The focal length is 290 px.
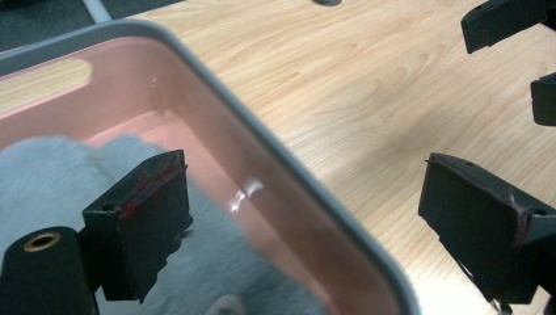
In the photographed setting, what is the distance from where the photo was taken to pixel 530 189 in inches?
10.30

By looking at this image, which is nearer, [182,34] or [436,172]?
[436,172]

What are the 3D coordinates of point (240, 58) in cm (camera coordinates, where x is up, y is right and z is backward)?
(11.3, -4.3, -32.5)

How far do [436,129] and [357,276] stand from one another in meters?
0.208

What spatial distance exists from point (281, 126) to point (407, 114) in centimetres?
13.6

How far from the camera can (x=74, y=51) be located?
0.195 m

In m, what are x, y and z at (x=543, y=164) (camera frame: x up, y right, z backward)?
(-0.007, 0.262, -0.279)

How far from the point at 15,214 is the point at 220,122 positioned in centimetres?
12.1

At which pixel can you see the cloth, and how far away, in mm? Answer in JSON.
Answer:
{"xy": [53, 177], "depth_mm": 158}

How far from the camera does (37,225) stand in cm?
14.0

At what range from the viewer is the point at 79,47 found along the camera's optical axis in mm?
195

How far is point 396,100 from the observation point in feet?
1.017

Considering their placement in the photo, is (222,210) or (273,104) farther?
(273,104)

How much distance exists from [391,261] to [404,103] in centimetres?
22.7

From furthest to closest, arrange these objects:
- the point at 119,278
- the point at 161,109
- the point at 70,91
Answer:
the point at 161,109
the point at 70,91
the point at 119,278

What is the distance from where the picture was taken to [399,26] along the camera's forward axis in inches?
15.26

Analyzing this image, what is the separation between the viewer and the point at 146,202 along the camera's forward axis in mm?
72

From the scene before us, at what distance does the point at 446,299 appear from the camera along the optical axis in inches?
8.00
